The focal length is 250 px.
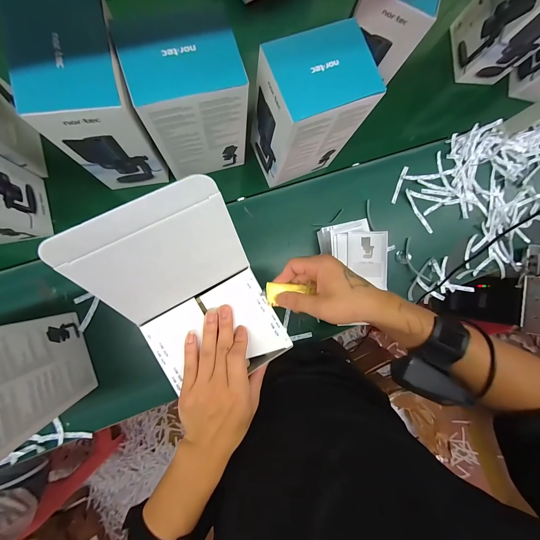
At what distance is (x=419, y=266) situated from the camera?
59.8cm

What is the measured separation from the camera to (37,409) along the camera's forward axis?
34.0 cm

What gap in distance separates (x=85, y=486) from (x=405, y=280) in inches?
61.51

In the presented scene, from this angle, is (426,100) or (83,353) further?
(426,100)

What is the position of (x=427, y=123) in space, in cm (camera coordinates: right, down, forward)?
(50.0, -46.5, 80.6)

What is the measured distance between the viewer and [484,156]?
0.625 m

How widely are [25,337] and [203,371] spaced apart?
0.283 metres

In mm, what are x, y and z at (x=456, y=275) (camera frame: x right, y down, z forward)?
(451, 13, 612)

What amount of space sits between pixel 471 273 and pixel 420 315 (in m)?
0.476

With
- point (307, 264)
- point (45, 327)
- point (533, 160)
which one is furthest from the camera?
point (533, 160)

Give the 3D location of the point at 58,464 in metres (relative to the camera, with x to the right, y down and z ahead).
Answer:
(-0.919, 0.845, 1.105)

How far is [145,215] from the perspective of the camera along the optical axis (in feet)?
0.673

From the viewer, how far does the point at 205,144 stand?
42.8cm

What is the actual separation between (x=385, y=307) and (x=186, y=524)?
0.297 meters

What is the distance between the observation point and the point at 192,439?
0.917 feet

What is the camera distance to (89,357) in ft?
1.601

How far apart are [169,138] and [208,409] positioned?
0.381 metres

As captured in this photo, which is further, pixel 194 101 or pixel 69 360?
pixel 69 360

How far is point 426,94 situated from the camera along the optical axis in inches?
29.68

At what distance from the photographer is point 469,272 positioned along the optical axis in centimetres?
60.9

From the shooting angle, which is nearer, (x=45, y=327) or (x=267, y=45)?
(x=267, y=45)

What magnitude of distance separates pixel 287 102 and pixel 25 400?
0.516m

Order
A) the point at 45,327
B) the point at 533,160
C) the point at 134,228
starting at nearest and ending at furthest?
the point at 134,228 < the point at 45,327 < the point at 533,160
